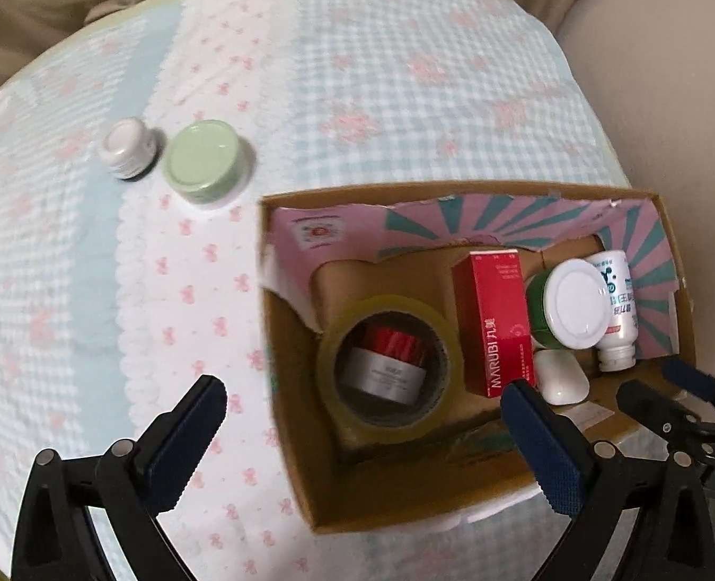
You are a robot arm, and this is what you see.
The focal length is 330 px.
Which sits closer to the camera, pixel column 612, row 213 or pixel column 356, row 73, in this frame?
Pixel column 612, row 213
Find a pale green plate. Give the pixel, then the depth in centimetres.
Not found
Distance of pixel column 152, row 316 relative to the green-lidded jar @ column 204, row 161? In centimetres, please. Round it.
13 cm
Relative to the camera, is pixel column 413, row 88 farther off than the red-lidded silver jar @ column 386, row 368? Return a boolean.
True
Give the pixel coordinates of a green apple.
Can't see any green apple
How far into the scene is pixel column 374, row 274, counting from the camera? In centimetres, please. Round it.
25 cm
